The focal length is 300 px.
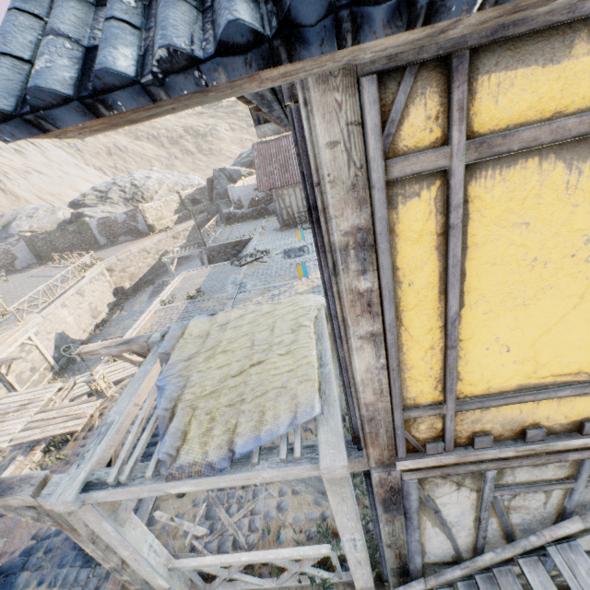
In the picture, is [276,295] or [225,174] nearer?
[276,295]

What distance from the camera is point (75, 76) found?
0.86 meters

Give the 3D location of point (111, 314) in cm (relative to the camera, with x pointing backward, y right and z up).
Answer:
(-2369, -1477, -159)

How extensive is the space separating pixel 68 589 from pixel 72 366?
53.2 ft

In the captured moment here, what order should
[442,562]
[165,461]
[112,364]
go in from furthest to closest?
[112,364]
[442,562]
[165,461]

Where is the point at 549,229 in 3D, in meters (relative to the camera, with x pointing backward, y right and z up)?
(-1.62, 1.40, 0.36)

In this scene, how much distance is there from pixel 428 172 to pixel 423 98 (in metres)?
0.32

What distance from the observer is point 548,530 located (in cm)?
285

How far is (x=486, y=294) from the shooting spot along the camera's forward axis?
5.93 feet

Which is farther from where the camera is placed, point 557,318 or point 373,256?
point 557,318

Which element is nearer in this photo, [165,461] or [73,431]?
[165,461]

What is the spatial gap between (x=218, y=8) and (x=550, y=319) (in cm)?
233

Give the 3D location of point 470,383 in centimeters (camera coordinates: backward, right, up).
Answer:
(-215, 128, -65)

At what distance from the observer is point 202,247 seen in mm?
23844

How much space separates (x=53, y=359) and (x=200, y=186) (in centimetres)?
2861

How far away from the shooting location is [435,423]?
2.35 metres

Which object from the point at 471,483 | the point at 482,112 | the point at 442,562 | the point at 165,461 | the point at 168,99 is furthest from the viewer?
the point at 442,562

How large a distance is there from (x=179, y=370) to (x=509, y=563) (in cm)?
438

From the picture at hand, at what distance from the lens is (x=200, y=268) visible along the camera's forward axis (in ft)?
60.1

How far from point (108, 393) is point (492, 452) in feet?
21.6

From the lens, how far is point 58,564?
527cm

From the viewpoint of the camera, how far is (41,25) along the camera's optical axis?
1.01 meters

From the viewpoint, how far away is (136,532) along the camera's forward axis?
368 cm
